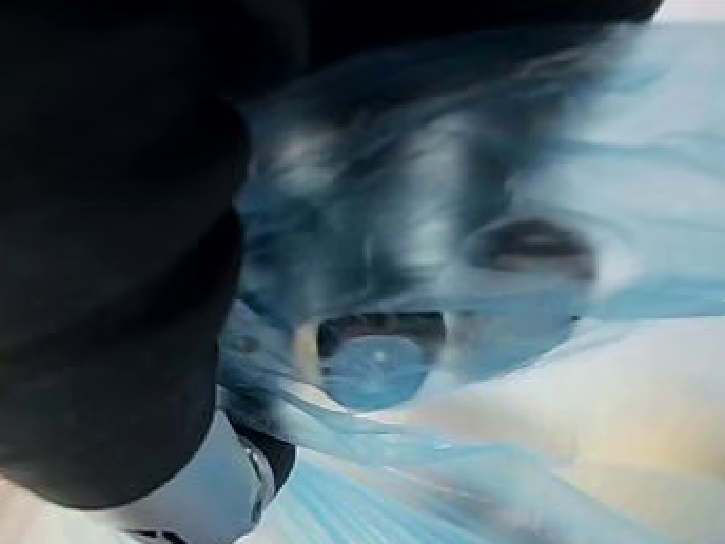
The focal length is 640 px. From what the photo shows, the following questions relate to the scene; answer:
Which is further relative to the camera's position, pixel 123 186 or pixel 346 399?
pixel 346 399

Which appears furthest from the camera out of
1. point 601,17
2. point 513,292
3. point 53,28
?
point 513,292

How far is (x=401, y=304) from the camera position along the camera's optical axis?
100 millimetres

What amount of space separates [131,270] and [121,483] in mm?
47

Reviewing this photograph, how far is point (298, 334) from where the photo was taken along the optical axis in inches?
4.15

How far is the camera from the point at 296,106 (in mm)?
75

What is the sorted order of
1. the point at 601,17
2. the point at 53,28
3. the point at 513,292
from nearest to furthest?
the point at 53,28 → the point at 601,17 → the point at 513,292

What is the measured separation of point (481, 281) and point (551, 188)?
0.02 m

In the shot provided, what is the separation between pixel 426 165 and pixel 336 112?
0.01 meters

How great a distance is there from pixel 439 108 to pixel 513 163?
1.3 centimetres

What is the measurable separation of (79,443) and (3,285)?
0.099 ft

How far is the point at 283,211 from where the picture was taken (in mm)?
88

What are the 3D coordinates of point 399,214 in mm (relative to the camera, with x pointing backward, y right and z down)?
(-86, 5, -7)

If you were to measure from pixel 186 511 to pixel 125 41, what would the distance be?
90 millimetres

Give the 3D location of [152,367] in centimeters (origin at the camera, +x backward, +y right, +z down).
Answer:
(-6.4, -2.2, 1.0)

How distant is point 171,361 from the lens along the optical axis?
0.07 metres

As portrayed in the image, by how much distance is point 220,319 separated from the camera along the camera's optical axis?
66 millimetres

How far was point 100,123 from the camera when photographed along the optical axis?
0.145ft

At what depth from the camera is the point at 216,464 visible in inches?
4.51

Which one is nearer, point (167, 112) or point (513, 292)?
point (167, 112)

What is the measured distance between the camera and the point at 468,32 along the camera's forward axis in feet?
0.21

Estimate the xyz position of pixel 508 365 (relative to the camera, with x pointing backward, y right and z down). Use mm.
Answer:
(-112, 25, 17)

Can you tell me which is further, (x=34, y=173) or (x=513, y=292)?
(x=513, y=292)
